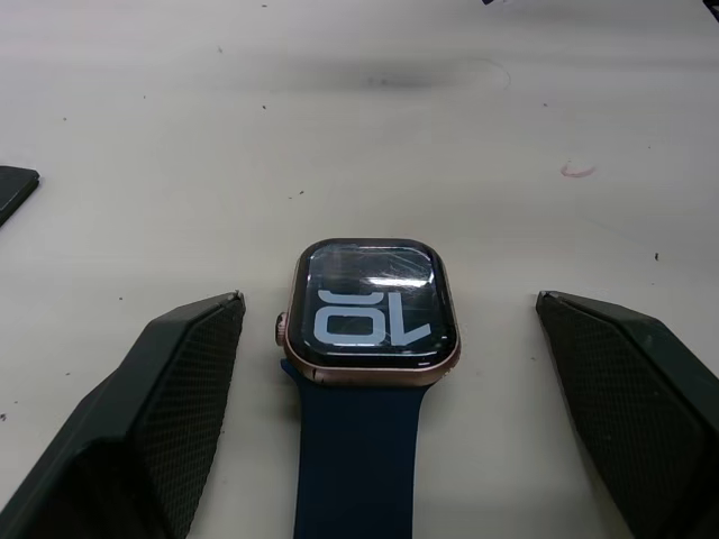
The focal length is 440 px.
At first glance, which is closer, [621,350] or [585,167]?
[621,350]

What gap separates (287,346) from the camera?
0.286 feet

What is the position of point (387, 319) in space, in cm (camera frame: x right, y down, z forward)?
(0.7, 1.1, 8.9)

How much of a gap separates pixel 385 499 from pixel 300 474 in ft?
0.05

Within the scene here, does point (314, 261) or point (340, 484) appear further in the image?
point (314, 261)

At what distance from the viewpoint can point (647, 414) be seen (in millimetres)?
65

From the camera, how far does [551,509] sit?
8.2cm

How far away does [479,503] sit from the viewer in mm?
83

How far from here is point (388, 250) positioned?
0.338 feet

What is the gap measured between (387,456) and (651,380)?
0.147 feet

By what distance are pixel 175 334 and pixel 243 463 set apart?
34 millimetres

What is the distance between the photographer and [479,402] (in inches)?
3.77

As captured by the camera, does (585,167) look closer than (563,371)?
No

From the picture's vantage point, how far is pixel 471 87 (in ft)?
0.57

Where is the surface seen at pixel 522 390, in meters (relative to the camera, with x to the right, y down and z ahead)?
(0.038, 0.028, 0.097)

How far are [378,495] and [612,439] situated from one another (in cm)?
4.1

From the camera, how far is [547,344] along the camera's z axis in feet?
0.34

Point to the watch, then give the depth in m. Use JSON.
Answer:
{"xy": [373, 311], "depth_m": 0.091}
